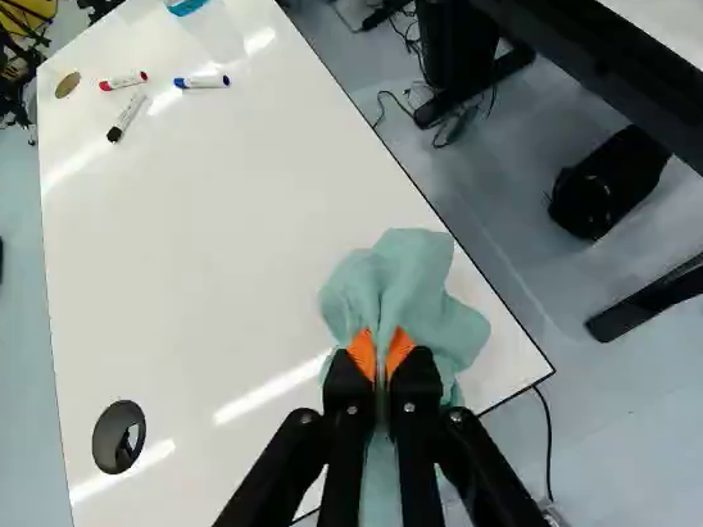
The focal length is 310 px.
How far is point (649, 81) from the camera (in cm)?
44.4
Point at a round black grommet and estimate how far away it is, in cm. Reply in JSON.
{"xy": [119, 436], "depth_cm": 36.6}
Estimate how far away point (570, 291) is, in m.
1.058
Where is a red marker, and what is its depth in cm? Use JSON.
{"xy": [122, 81], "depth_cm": 61.8}
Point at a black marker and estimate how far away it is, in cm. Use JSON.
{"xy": [125, 116], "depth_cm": 57.6}
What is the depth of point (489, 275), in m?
1.132
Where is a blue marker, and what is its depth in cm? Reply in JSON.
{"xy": [202, 81], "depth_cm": 55.5}
